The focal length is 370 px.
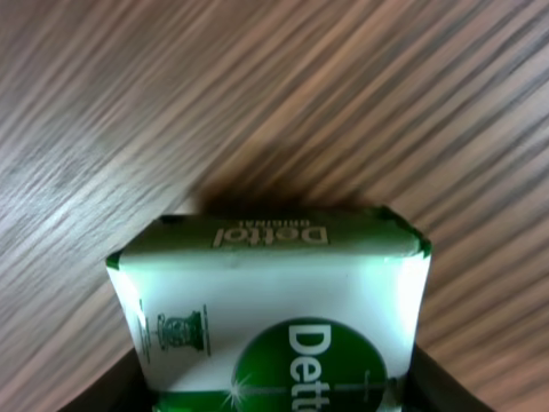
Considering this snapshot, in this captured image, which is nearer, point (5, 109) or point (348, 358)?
point (348, 358)

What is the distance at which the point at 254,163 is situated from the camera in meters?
0.09

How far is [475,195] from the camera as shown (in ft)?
0.27

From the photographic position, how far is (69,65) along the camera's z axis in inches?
3.21

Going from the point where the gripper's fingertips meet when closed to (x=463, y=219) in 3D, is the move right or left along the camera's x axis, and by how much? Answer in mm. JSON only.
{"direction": "right", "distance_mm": 40}

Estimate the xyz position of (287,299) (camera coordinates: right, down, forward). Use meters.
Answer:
(0.002, 0.016, 0.062)

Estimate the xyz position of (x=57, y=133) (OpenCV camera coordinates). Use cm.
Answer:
(-5.1, -1.7, 8.8)

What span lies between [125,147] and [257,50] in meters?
0.04

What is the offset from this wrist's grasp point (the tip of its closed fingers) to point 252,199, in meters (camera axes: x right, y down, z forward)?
(-0.008, -0.036, -0.006)

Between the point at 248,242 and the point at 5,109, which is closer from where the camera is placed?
the point at 248,242

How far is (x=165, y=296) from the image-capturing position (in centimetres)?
6.3

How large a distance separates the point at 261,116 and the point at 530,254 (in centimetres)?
7.0

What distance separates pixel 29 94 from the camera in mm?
85

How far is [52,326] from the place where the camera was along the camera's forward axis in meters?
0.11

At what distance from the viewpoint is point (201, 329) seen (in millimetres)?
64

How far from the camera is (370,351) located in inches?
2.56

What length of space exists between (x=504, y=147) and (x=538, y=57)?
0.058 feet

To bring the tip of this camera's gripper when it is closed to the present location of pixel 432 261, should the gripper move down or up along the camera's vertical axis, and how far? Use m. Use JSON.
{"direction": "up", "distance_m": 0.021}

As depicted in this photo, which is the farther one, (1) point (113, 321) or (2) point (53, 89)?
(1) point (113, 321)

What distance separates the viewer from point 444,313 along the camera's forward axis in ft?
0.31

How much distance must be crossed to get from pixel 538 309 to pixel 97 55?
119 mm

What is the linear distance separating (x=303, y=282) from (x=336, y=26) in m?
0.05

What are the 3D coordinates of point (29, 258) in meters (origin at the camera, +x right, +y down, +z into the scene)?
(-0.068, 0.014, 0.104)

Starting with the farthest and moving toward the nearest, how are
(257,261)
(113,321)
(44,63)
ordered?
(113,321), (44,63), (257,261)

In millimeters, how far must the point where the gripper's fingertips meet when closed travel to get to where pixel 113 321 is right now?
52

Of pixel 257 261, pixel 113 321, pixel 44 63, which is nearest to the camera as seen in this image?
pixel 257 261

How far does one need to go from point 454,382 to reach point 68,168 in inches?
3.73
